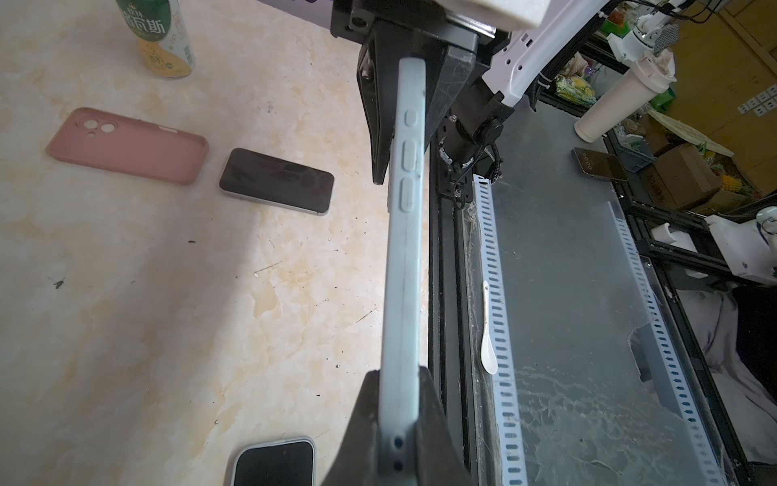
The camera is separated from the pale blue-grey phone case at <405, 252> by 8.1 centimetres.
The bare phone at <275, 181> is at a depth of 39.3 centimetres.
Measured across, the bare phone at <275, 181> comes to 7.1 centimetres.
The Euclidean distance from the bare phone at <275, 181> to the pale blue-grey phone case at <405, 252> measures 36.4 centimetres.
